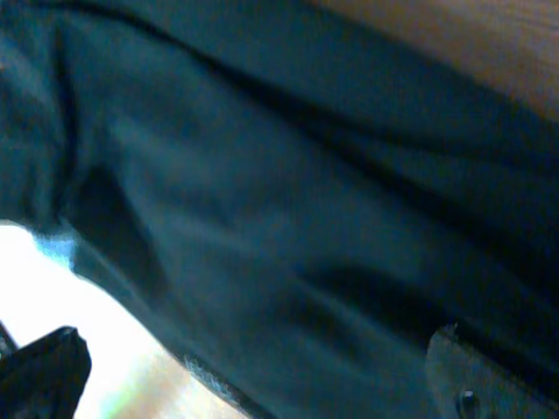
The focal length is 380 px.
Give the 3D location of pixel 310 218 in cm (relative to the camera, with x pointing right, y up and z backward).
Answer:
(1.2, -0.3, -15.1)

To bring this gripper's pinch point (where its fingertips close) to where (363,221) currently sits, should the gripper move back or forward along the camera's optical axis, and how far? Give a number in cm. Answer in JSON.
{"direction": "forward", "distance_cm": 4.6}

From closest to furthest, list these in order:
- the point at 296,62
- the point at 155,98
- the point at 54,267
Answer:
1. the point at 296,62
2. the point at 155,98
3. the point at 54,267

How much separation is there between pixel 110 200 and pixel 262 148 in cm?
11.3

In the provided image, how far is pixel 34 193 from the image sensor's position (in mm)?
234

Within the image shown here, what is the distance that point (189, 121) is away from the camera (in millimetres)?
174

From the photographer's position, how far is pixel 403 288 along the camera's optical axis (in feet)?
0.454

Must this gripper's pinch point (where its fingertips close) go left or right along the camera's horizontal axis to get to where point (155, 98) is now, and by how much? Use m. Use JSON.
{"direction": "left", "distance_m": 0.055}

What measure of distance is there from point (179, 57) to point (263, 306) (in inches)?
4.73

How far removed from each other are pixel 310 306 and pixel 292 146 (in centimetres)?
6.6

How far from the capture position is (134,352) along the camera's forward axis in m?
0.285

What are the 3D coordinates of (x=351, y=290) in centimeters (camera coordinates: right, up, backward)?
(2.7, -3.1, -14.7)

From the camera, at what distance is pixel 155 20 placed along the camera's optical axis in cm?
17.9

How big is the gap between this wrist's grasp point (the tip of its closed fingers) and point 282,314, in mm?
71

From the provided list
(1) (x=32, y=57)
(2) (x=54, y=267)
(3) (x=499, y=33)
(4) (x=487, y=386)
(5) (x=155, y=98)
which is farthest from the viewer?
(2) (x=54, y=267)

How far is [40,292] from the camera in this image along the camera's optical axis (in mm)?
372

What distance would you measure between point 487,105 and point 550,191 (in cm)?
3.2

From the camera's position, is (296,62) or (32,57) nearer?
(296,62)

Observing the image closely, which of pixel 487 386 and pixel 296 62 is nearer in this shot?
pixel 487 386

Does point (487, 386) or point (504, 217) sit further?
point (504, 217)

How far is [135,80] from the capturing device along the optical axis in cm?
18.8

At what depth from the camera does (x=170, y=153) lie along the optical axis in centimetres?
18.3

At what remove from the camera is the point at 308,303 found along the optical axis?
0.157m

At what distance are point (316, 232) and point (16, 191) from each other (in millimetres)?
207

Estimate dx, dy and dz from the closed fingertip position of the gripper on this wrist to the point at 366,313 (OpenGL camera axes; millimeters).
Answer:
(38, -4, -48)

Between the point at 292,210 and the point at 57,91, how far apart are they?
160 millimetres

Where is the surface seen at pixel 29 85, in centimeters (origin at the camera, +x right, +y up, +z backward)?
(-15.1, 7.5, -21.8)
